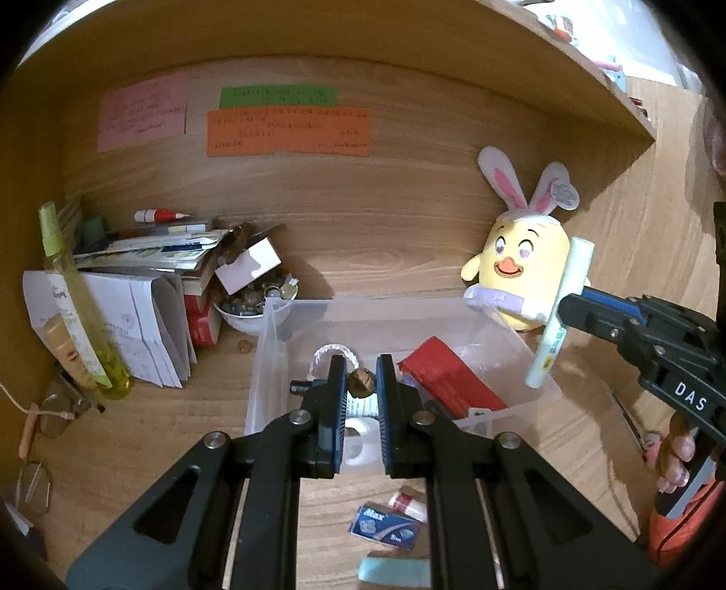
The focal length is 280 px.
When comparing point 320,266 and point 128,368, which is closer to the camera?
point 128,368

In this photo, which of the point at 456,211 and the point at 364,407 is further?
the point at 456,211

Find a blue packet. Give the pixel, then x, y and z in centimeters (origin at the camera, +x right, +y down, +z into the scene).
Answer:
(386, 531), at (1.8, 17.6, 14.9)

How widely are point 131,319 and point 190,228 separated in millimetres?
126

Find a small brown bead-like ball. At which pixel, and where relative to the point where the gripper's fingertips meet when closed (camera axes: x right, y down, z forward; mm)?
(361, 382), offset (0, 7, -6)

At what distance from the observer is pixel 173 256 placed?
0.213 meters

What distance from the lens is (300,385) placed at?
0.237 metres

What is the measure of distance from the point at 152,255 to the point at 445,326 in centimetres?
33.5

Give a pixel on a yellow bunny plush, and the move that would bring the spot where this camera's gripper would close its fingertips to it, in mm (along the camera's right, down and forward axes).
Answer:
(522, 268), offset (215, -68, 198)

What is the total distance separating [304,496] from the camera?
0.176 m

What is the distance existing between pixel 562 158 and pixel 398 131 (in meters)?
0.287

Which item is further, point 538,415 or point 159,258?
point 538,415

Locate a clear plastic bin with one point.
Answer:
(268, 363)

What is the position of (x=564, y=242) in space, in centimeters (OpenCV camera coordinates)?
(28.3, -7.2, 31.1)

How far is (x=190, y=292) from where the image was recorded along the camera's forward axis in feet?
0.822

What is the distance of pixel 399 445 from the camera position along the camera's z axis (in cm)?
7.1

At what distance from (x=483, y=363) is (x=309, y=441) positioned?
297mm

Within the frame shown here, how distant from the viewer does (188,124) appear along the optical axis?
242 millimetres

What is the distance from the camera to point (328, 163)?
0.322 meters

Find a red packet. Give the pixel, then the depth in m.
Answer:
[447,377], 0.272 m

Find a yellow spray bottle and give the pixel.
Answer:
(77, 300)

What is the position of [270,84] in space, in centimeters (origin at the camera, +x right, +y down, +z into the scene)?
(-10.9, -24.7, 24.7)

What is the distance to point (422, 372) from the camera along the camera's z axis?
10.76 inches
